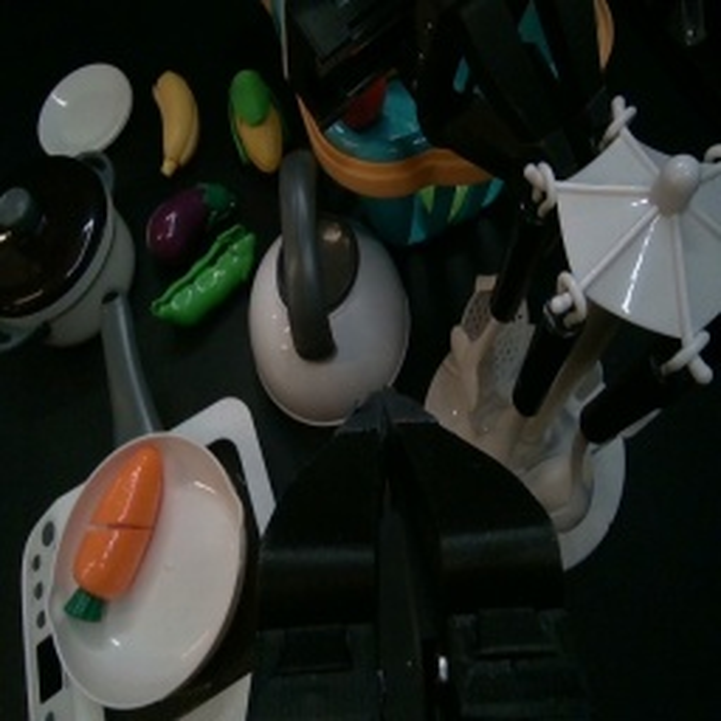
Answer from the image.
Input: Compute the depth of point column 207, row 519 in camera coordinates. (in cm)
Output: About 29.4 cm.
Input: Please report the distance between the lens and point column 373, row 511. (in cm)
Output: About 8.2 cm from the camera.
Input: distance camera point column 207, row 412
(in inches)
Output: 12.7 in from the camera.
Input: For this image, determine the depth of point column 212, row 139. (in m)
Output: It's roughly 0.440 m from the lens.
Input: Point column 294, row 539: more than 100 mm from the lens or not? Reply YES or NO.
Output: NO
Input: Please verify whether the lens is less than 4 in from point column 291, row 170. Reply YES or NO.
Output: NO
